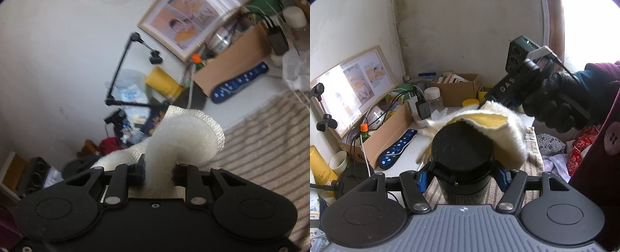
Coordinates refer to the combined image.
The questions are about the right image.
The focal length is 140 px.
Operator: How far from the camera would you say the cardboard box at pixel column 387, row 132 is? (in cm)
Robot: It's 43.6 cm away.
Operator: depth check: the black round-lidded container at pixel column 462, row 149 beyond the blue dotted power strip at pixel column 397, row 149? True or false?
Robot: False.
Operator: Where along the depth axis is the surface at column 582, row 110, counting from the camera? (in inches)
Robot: Close to 6.7 in.
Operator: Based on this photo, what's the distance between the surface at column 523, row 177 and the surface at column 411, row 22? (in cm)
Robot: approx 79.4 cm
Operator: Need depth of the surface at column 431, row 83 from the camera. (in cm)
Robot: About 61.5 cm from the camera.
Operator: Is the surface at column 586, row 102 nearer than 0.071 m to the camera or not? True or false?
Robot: False.
